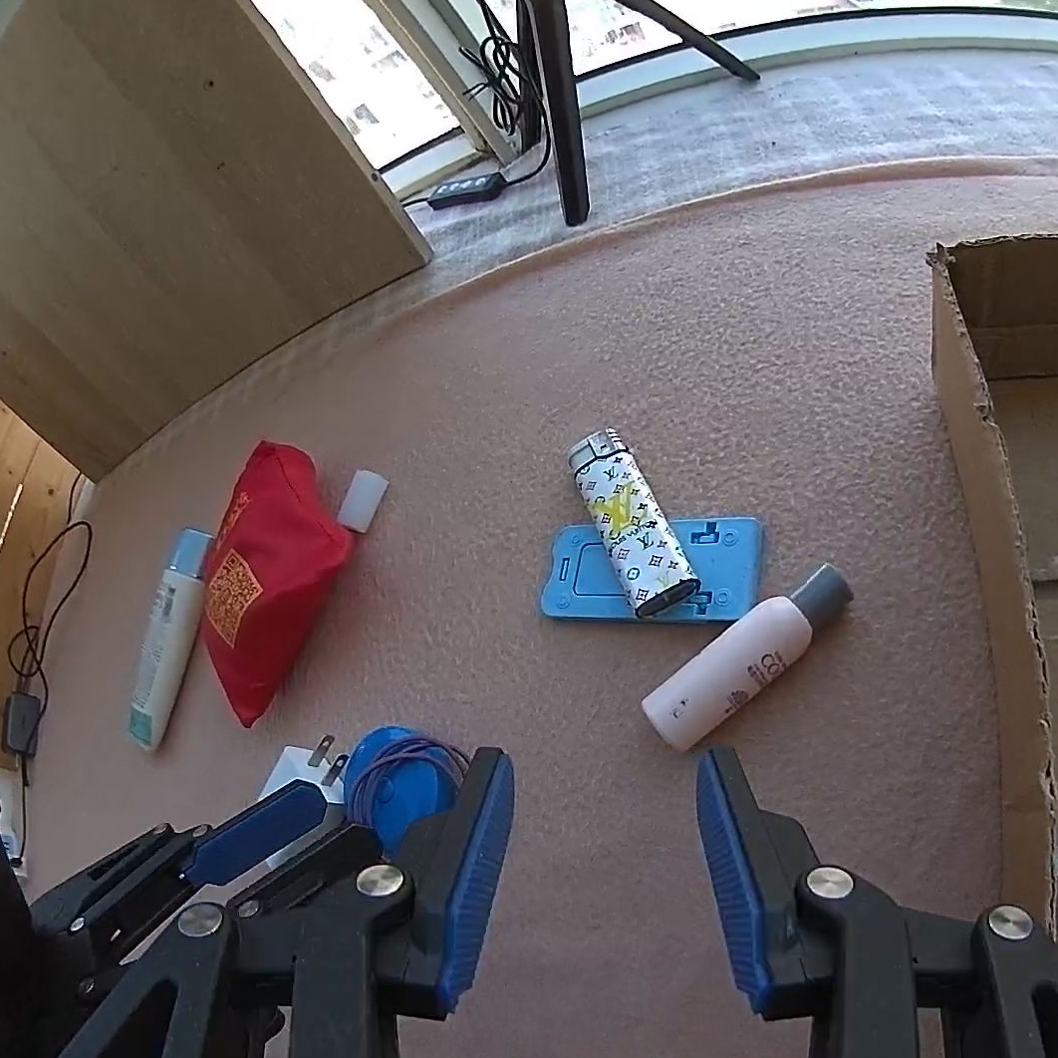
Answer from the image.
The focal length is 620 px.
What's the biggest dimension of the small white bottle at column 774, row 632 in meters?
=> 0.072 m
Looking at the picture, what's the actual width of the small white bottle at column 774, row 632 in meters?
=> 0.020 m
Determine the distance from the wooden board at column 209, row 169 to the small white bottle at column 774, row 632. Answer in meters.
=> 0.444 m
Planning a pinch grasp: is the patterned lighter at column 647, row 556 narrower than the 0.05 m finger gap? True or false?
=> True
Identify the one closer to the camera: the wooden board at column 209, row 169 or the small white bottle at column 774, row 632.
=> The small white bottle
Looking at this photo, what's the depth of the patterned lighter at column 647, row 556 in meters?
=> 0.197 m
